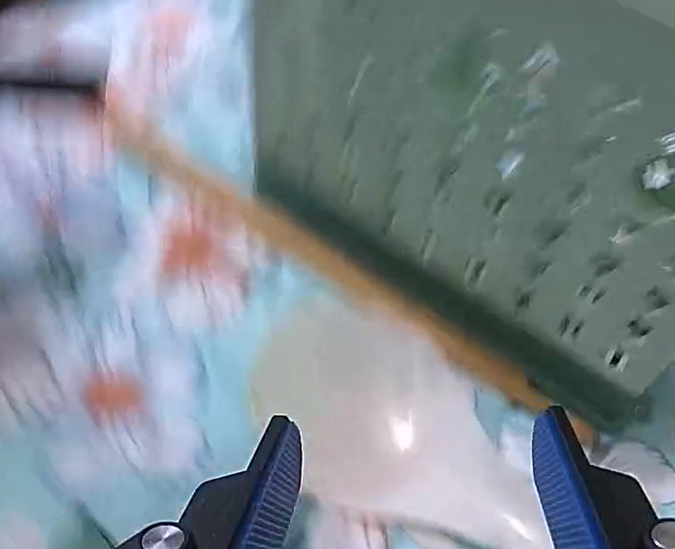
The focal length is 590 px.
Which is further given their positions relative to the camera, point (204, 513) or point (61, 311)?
point (61, 311)

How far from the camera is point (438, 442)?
18.0 centimetres

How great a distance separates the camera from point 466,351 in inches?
7.85

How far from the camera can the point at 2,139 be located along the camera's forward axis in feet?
0.84

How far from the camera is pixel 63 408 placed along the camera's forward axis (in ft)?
0.58

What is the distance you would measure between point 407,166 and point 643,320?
0.08m

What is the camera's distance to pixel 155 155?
9.83 inches

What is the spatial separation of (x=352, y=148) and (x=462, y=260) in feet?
0.16

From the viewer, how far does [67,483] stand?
16.1 cm

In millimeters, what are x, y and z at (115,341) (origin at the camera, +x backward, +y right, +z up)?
(-194, -78, -23)

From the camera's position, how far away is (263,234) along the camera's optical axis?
22.4 cm

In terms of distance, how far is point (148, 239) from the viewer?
22.3cm

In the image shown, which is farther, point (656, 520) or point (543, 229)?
point (543, 229)

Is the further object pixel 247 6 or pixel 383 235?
pixel 383 235

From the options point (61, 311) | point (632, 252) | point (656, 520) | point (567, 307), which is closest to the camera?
point (656, 520)

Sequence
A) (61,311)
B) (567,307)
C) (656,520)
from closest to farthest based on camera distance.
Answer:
(656,520) < (567,307) < (61,311)

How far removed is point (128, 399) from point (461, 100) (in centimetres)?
13.7

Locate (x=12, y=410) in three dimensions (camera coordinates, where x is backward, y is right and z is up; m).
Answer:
(-0.173, -0.112, -0.045)

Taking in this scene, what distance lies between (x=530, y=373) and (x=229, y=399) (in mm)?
102

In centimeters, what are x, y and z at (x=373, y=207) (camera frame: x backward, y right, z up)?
(-19.5, 1.2, 2.3)

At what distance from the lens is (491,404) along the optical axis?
7.42 inches

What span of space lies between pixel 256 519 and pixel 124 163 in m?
0.20

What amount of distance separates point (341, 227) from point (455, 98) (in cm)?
8.2
